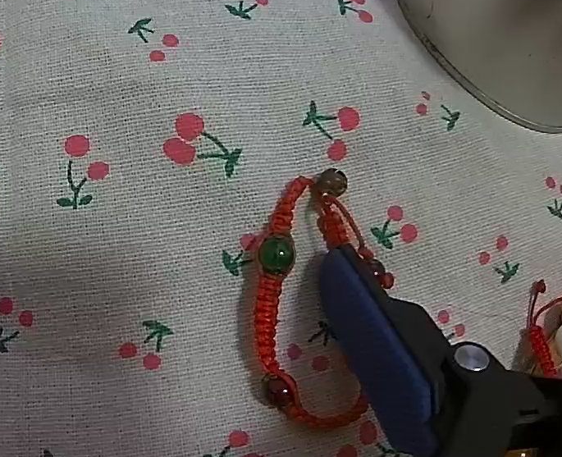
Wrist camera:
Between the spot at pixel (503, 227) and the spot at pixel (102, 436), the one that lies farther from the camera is the spot at pixel (503, 227).
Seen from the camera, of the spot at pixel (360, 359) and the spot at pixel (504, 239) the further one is the spot at pixel (504, 239).
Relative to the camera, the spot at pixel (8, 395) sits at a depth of 10 cm.
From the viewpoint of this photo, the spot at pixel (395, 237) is 13 cm away.
